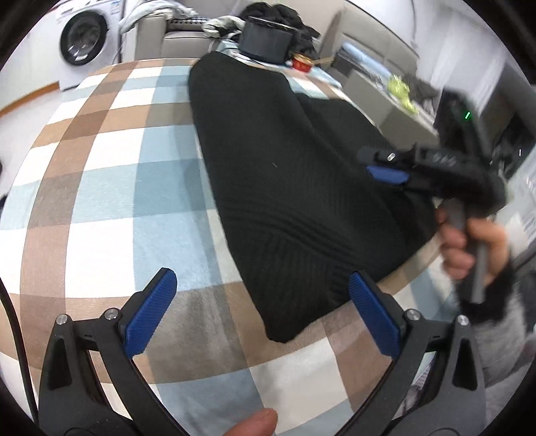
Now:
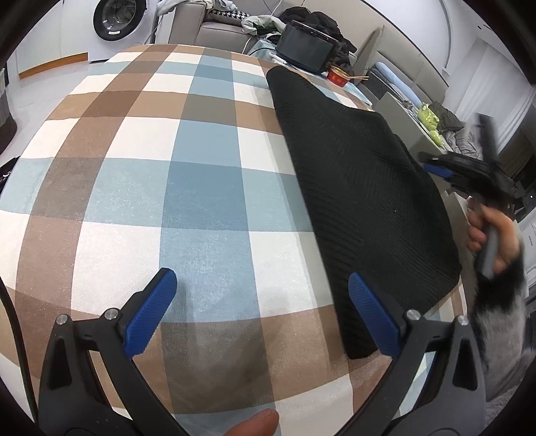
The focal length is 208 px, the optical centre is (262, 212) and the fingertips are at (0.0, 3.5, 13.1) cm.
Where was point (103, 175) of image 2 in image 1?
[83, 185]
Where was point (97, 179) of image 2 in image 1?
[79, 189]
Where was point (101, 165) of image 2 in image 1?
[81, 177]
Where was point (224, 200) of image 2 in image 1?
[185, 187]
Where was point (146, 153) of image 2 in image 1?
[117, 160]
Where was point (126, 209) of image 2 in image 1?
[104, 207]
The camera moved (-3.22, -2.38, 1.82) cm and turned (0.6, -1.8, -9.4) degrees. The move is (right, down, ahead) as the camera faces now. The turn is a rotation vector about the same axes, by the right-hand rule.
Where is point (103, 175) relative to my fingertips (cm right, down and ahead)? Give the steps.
In image 1: (83, 185)
Lens distortion: too large to triangulate
Depth ≈ 14.7 cm
Right of the camera ≈ -14.5 cm
Down from the camera ≈ -3.3 cm
From the fingertips = (right, down, depth) - fingertips = (-14.5, -3.3, 14.7) - (0.0, 3.5, 13.1) = (-14.5, -6.8, 1.6) cm
Between the fingers? no
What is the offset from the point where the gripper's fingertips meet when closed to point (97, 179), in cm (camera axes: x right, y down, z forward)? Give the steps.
In image 1: (79, 189)
Lens distortion: too large to triangulate
Depth ≈ 14.3 cm
Right of the camera ≈ -15.0 cm
Down from the camera ≈ -2.9 cm
From the fingertips = (right, down, depth) - fingertips = (-15.0, -2.9, 14.3) - (0.0, 3.5, 13.1) = (-15.0, -6.4, 1.2) cm
Between the fingers? no
